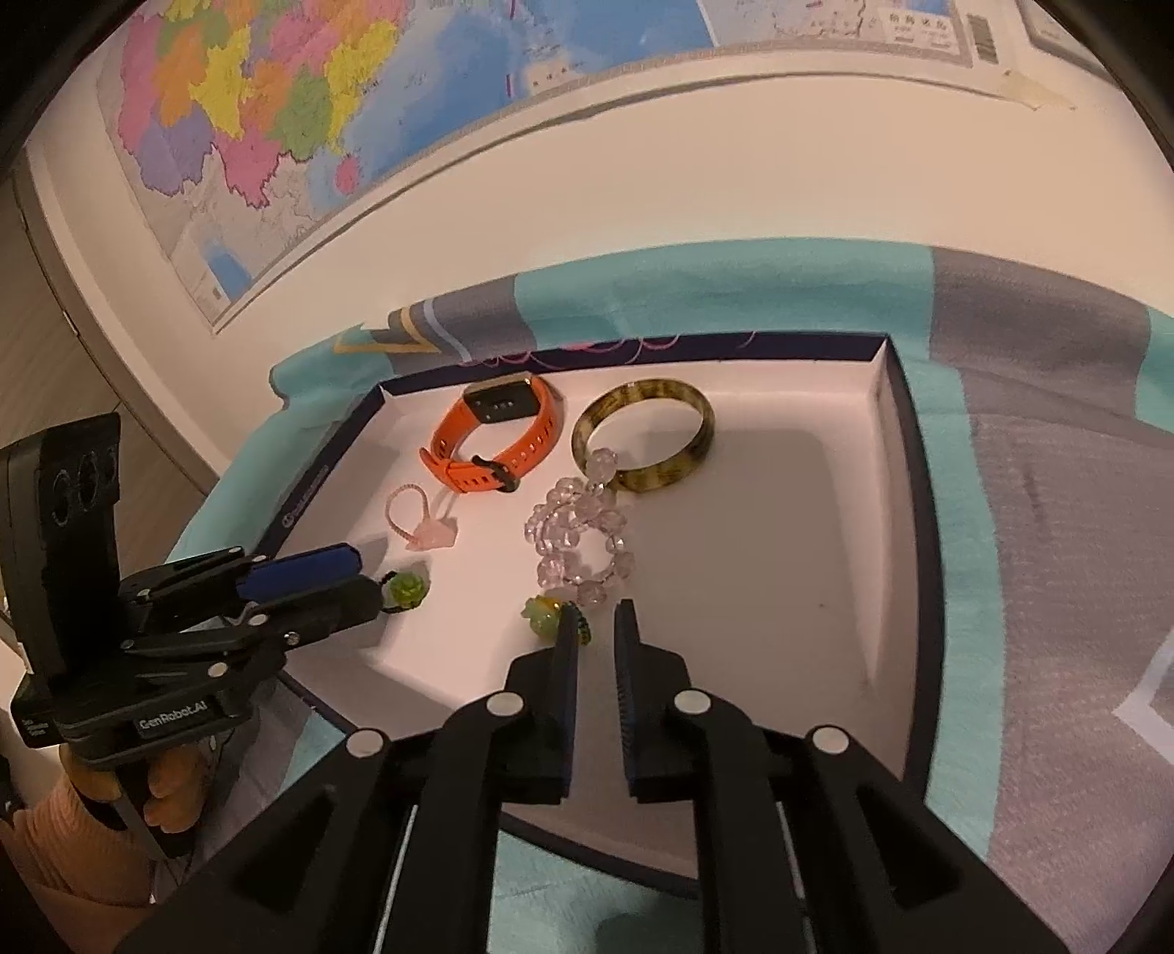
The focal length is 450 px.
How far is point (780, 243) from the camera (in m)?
0.194
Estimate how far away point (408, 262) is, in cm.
30.1
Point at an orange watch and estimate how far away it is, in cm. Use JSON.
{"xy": [515, 395], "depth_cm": 21.9}
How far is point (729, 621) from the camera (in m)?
0.130
